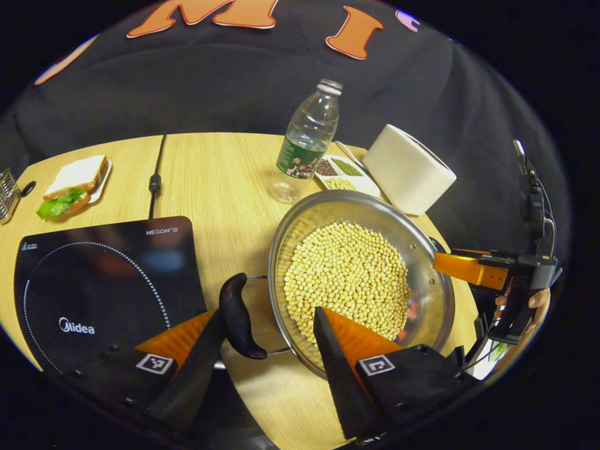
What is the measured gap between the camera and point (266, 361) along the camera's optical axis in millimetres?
159

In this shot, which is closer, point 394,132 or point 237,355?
point 237,355

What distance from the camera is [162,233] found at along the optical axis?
0.169 metres

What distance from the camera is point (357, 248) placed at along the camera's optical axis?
0.940 ft

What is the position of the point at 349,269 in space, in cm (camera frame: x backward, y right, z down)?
(-26.2, 7.0, 6.9)

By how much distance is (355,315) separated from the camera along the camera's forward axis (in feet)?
0.724

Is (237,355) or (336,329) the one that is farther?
(237,355)

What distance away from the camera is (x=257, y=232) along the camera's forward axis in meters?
0.273

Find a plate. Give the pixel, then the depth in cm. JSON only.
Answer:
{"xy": [99, 189], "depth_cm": 18.8}

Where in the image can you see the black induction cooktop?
(98, 282)

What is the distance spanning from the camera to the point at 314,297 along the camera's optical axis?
0.217m

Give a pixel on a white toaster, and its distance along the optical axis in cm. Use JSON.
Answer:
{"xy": [408, 169], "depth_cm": 39.5}

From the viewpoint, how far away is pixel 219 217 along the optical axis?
264mm

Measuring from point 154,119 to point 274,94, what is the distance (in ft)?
1.061

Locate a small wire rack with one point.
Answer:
(2,193)

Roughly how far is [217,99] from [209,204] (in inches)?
13.58

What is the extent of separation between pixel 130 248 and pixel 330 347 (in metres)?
0.199

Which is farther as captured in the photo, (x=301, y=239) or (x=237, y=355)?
(x=301, y=239)

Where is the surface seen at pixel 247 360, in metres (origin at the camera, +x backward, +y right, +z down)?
(-0.153, -0.046, 0.158)

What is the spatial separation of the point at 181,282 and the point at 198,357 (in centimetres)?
9.9

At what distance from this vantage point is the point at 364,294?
0.800ft

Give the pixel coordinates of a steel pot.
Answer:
(433, 300)

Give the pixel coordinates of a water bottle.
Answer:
(307, 141)
